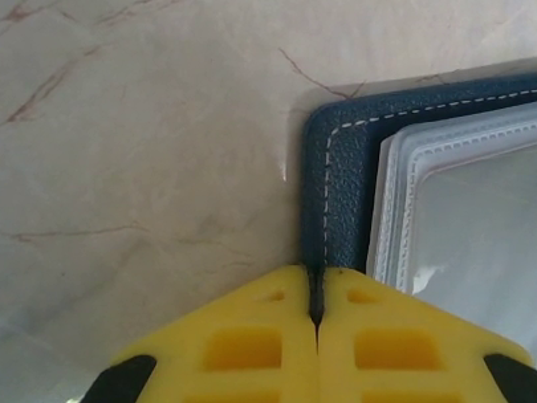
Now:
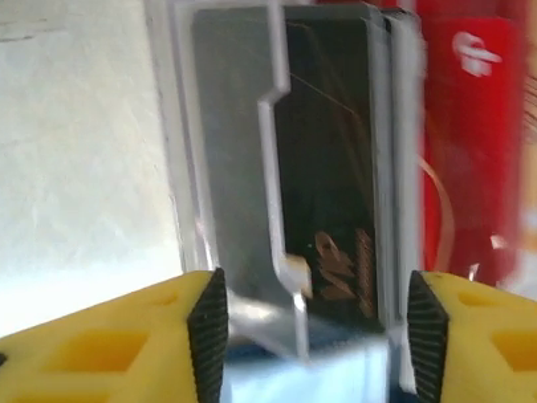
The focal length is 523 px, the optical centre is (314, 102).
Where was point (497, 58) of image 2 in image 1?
out of view
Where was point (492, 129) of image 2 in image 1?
out of view
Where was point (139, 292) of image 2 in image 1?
on the gripper
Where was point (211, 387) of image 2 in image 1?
on the gripper
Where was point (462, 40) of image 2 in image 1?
out of view
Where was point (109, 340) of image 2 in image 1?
on the gripper
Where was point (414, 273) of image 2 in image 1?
on the gripper
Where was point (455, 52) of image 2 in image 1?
out of view
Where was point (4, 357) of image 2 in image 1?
on the gripper
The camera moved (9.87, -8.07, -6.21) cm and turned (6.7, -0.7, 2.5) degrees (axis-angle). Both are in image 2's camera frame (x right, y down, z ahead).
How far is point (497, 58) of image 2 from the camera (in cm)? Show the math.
In image 1: out of view, so can't triangulate
Estimated depth ≈ 13.5 cm
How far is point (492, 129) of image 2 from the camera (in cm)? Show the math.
In image 1: out of view, so can't triangulate
Estimated depth ≈ 14.0 cm
